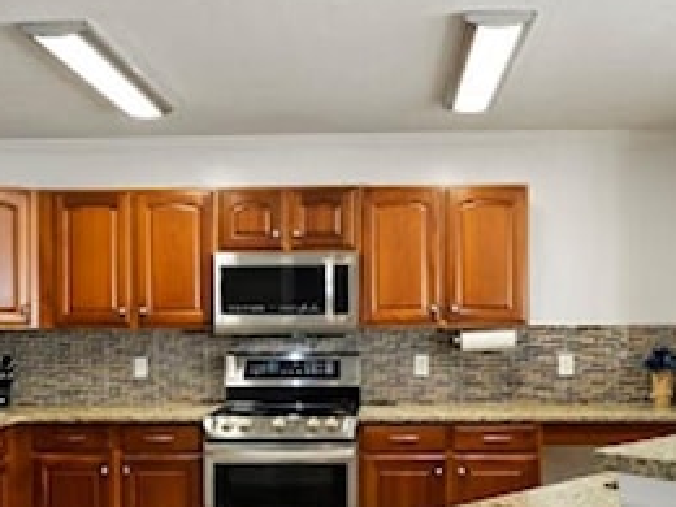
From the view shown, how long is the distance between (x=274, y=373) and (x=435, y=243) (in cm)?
116

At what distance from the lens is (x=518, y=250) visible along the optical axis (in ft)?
15.1

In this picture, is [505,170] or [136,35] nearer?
[136,35]

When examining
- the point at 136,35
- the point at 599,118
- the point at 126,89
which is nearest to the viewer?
the point at 136,35

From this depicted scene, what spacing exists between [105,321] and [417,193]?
1.83 metres

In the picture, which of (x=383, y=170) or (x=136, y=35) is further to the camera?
(x=383, y=170)

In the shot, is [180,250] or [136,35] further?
[180,250]

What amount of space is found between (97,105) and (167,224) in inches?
30.7

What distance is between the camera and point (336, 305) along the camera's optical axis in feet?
14.8

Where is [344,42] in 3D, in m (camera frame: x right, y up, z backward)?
(0.02, 0.79, -3.31)

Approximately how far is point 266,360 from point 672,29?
266cm

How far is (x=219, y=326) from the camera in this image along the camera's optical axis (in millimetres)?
4507

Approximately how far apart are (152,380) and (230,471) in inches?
38.6

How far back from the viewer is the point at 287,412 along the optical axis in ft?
15.3

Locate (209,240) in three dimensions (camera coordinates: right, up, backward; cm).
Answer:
(-70, 6, -461)

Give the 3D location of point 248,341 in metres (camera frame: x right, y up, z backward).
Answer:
(-0.53, -0.53, -4.88)

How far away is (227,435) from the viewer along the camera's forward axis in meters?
4.15

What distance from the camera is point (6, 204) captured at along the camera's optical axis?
14.8 ft

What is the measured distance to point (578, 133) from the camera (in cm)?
491

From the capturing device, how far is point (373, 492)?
4164 mm

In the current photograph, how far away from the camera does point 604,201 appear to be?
192 inches

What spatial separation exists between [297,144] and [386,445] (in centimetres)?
181

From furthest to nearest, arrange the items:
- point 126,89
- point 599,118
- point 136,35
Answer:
point 599,118
point 126,89
point 136,35
